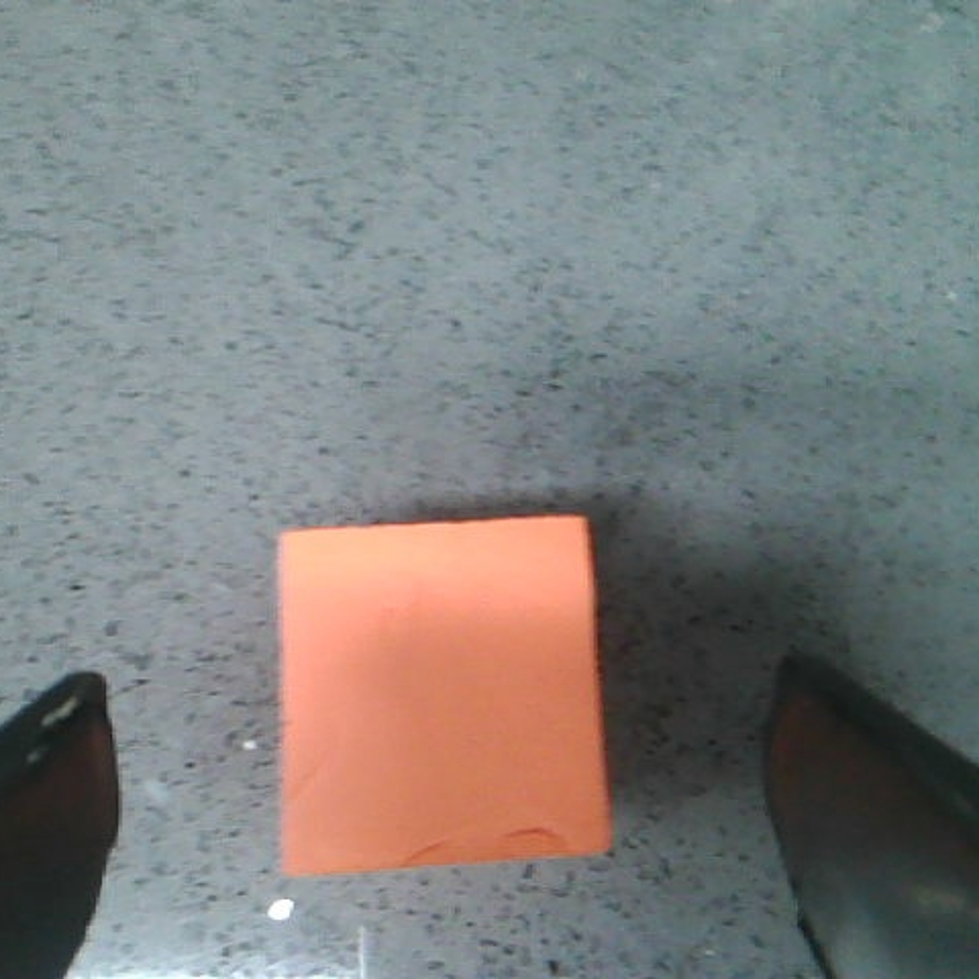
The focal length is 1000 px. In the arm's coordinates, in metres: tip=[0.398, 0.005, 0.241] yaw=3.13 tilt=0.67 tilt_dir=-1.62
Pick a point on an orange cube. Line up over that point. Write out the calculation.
Orange cube: at (441, 723)
Spot straight below the gripper: (454, 757)
Offset right in the image ~ -0.002 m
Offset up in the image ~ 0.006 m
Image right, in the arm's axes = (cos(yaw), sin(yaw)) = (cos(3.13), sin(3.13)) = (-1.000, 0.012)
Image up, in the arm's axes = (-sin(yaw), cos(yaw)) = (-0.012, -1.000)
Move = offset right * image right + offset up * image up = -0.002 * (-1.000, 0.012) + 0.006 * (-0.012, -1.000) = (0.002, -0.006) m
New position = tip + move = (0.398, 0.005) + (0.002, -0.006) = (0.400, -0.001) m
Length of the move = sqrt(0.002**2 + (-0.006)**2) = 0.006 m
Lined up already (within 0.02 m)? 0.006 < 0.02, so yes
